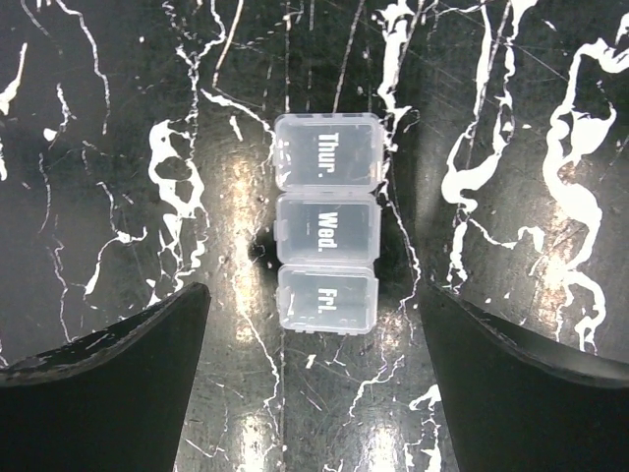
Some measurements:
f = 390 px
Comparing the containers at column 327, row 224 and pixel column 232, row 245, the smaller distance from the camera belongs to the containers at column 327, row 224.
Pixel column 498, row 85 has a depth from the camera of 149 mm.
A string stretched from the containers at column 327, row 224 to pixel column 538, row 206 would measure 88 mm.
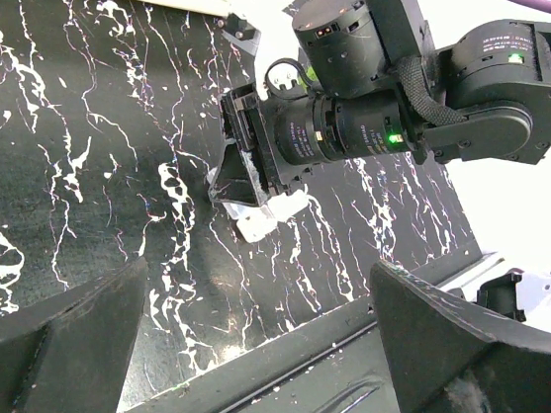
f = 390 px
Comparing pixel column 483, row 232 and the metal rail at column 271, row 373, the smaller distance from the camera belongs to the metal rail at column 271, row 373.
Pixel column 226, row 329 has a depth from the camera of 364 mm.
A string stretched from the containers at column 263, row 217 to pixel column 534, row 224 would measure 588 mm.
